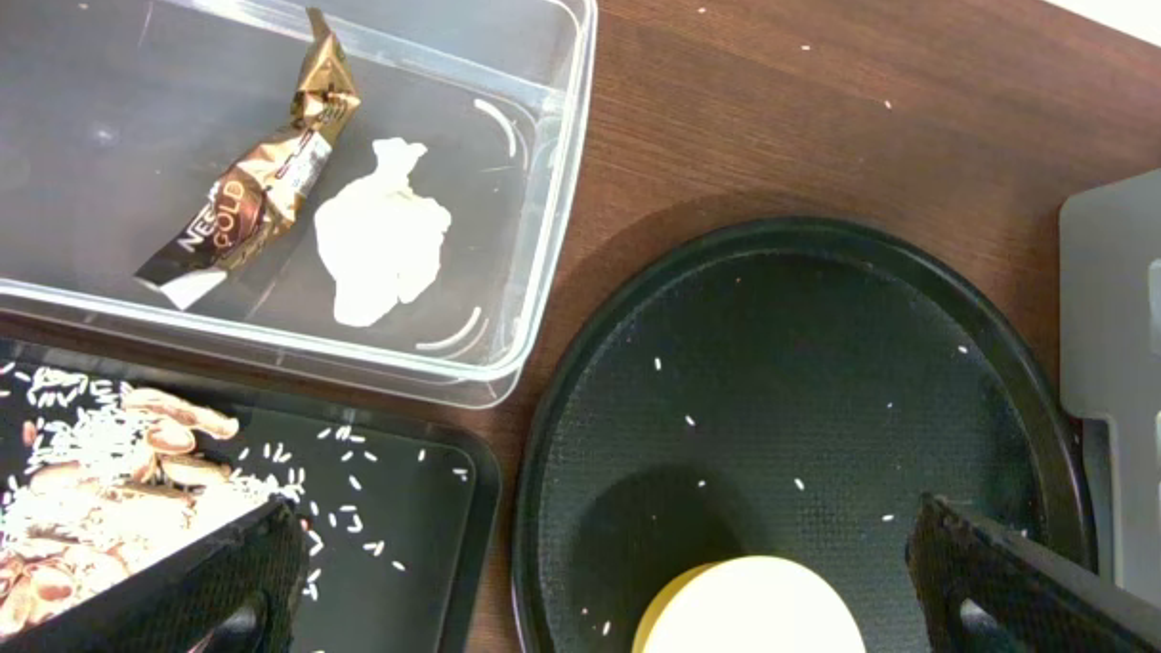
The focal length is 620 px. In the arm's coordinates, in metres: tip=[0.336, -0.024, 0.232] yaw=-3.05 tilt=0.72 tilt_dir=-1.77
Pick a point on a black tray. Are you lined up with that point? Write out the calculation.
Black tray: at (850, 377)
Where the gripper would land if lowered vertically: (495, 476)
Gap right in the picture ≈ 0.215 m
Gap up in the picture ≈ 0.060 m
Picture right, in the arm's axes = (cos(yaw), sin(yaw)) = (cos(-3.05), sin(-3.05)) = (-0.996, -0.091)
Picture up, in the arm's axes = (-sin(yaw), cos(yaw)) = (0.091, -0.996)
Move = gap right · picture right + gap up · picture up = 0.215 · (-0.996, -0.091) + 0.060 · (0.091, -0.996) = (-0.209, -0.079) m
New position = tip + move = (0.336, -0.024) + (-0.209, -0.079) = (0.127, -0.103) m
Length of the move = √((-0.209)² + (-0.079)²) = 0.223 m
Lined up (within 0.02 m)? 0.223 ≥ 0.02, so no
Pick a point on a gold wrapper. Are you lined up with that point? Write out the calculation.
Gold wrapper: at (260, 188)
Where the gripper would land if lowered vertically: (495, 476)
Gap right in the picture ≈ -0.120 m
Gap up in the picture ≈ 0.135 m
Picture right, in the arm's axes = (cos(yaw), sin(yaw)) = (cos(-3.05), sin(-3.05)) = (-0.996, -0.091)
Picture up, in the arm's axes = (-sin(yaw), cos(yaw)) = (0.091, -0.996)
Move = gap right · picture right + gap up · picture up = -0.120 · (-0.996, -0.091) + 0.135 · (0.091, -0.996) = (0.132, -0.124) m
New position = tip + move = (0.336, -0.024) + (0.132, -0.124) = (0.468, -0.148) m
Length of the move = √(0.132² + (-0.124)²) = 0.181 m
Lined up (within 0.02 m)? 0.181 ≥ 0.02, so no
